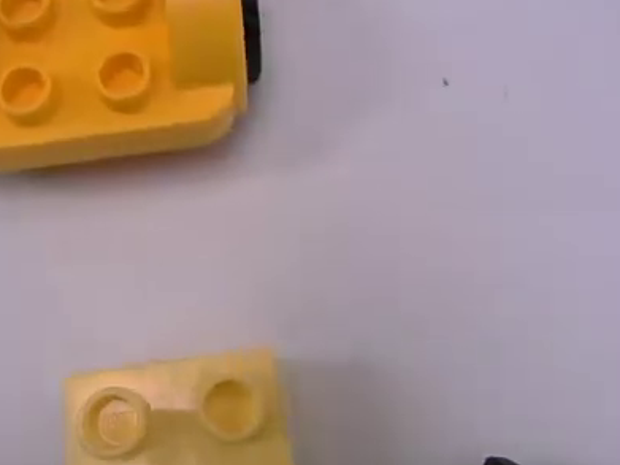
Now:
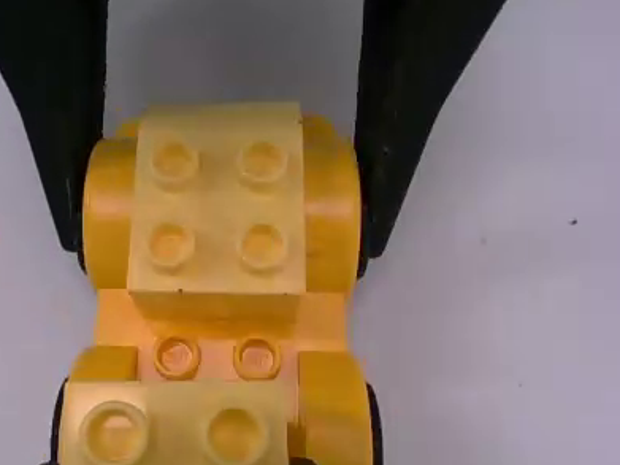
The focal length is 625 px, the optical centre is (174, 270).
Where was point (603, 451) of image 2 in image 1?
out of view
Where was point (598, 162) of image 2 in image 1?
out of view
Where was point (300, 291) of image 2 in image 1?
out of view
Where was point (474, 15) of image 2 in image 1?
moved
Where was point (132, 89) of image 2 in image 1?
out of view
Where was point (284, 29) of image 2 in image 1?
out of view
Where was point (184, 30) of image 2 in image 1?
out of view
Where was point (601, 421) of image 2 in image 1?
out of view
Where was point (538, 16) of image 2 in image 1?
out of view
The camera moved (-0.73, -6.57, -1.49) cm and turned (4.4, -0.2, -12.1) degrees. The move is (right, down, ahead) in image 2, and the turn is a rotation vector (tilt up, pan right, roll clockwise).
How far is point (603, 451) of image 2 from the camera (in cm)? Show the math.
Same point in image 1: out of view, so can't triangulate
Estimated depth ≈ 13.4 cm
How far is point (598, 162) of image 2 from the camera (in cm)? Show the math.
Same point in image 1: out of view, so can't triangulate
Estimated depth ≈ 15.6 cm
